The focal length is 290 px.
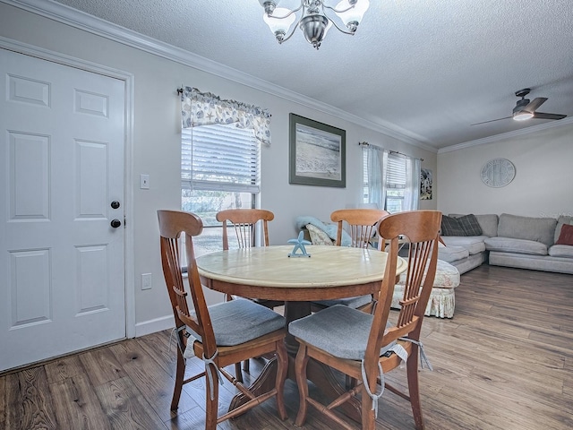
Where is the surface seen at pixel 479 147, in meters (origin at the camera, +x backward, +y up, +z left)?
(-6.02, 1.41, -4.02)

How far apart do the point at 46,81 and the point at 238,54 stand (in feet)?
4.69

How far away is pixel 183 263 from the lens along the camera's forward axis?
2.61 m

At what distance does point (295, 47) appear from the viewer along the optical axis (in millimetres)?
2441

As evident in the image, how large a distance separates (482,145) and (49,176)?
23.1 ft

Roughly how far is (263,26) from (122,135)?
4.43 ft

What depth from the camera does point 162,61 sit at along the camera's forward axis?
2404mm

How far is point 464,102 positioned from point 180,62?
3.48m

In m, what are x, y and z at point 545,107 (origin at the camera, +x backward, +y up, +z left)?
(-4.07, 1.52, -3.65)

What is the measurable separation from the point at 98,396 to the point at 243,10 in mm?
2526

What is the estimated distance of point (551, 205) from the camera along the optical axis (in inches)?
203

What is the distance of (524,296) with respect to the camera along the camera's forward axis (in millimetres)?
3328

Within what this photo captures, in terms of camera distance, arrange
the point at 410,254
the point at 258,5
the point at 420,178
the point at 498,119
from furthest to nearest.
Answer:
the point at 420,178
the point at 498,119
the point at 258,5
the point at 410,254

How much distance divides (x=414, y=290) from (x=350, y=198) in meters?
3.26

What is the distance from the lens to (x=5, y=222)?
5.90ft

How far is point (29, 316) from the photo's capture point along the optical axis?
1.87 meters

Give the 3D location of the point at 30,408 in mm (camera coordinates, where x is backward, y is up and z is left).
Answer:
(-1467, -980, 1299)

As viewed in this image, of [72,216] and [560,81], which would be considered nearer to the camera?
[72,216]

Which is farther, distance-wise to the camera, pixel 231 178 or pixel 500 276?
pixel 500 276

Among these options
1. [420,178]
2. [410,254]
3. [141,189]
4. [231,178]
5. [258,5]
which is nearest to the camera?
[410,254]

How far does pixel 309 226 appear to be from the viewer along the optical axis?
10.4 ft

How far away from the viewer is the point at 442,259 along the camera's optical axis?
3.99 m

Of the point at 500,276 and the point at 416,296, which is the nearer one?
the point at 416,296
